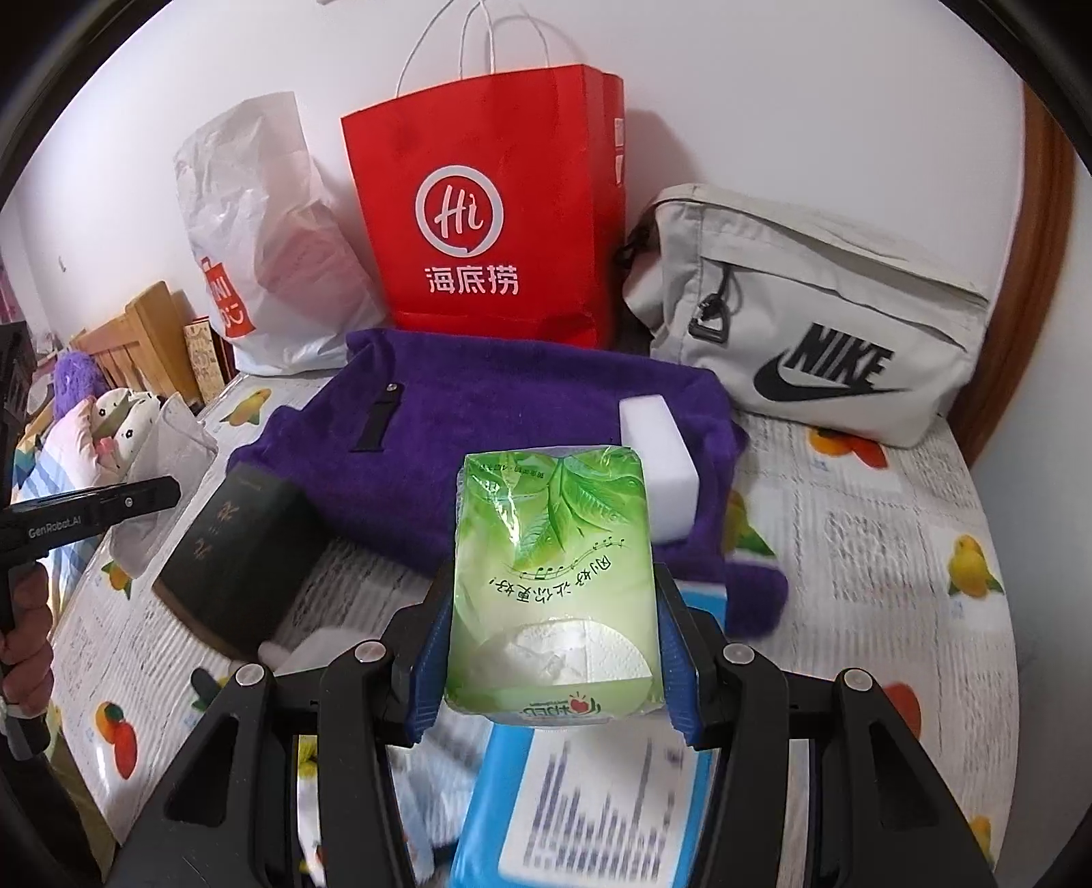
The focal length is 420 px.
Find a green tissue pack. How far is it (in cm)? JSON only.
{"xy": [555, 639], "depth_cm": 9.2}
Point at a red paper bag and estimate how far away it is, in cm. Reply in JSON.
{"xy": [491, 186], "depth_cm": 27.4}
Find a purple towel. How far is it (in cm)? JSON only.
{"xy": [471, 396], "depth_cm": 36.4}
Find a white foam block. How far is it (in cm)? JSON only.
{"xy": [650, 429], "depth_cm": 23.6}
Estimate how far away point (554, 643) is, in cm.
9.2
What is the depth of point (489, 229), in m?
0.302
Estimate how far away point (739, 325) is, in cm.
28.8
